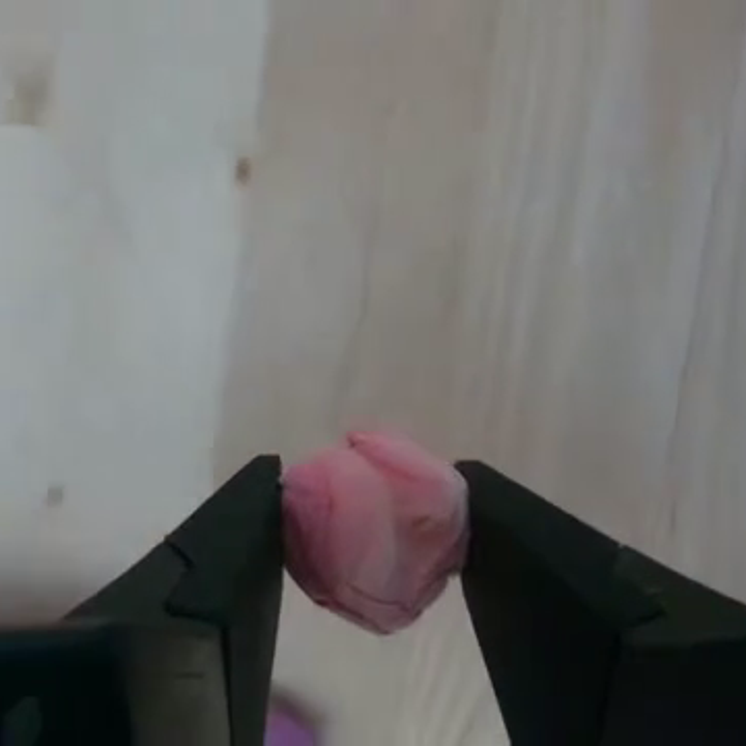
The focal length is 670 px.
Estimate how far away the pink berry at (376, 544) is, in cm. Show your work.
Actual size ≈ 3.0 cm
Opposite edges: (376, 434), (376, 633)
Apparent size = 633 - 434 = 199 px
Depth = focal length × actual size / apparent size = 670 × 3.0 / 199 = 10.1 cm
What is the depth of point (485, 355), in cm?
14.0
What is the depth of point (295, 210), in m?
0.14
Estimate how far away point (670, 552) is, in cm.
13.8
